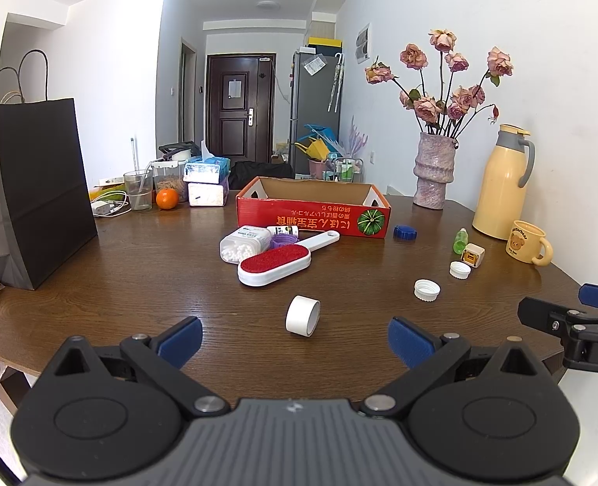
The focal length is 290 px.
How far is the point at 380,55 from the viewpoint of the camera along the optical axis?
1.802 meters

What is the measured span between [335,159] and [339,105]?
1148 millimetres

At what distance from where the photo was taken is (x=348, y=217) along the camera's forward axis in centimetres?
59.9

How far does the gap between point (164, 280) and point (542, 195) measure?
97.2cm

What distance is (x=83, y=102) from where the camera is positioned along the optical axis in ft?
7.293

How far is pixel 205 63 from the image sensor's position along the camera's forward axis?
4075 millimetres

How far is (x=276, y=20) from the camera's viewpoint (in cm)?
367.2

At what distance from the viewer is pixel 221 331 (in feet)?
1.082

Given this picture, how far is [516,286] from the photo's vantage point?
0.443 m

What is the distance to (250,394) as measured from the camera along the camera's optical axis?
25.0 centimetres

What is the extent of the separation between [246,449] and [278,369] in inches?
10.05

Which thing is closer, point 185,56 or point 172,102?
point 172,102

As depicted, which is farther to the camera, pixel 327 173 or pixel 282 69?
pixel 282 69

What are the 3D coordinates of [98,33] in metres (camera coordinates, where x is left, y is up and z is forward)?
(2.127, 2.250, 1.932)

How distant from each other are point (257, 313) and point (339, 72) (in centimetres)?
327.7

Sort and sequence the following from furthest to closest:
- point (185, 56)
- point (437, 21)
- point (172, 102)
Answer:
point (185, 56)
point (172, 102)
point (437, 21)

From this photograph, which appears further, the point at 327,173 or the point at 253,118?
the point at 253,118

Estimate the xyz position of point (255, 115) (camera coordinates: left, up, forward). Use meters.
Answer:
(0.729, 2.149, 4.565)

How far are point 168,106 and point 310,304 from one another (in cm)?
337.6

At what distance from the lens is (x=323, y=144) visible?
283.4 cm

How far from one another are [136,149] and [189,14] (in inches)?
86.09

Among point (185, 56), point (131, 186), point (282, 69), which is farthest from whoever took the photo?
point (282, 69)

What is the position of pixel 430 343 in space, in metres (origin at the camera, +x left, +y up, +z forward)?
(-0.050, -0.038, 0.098)
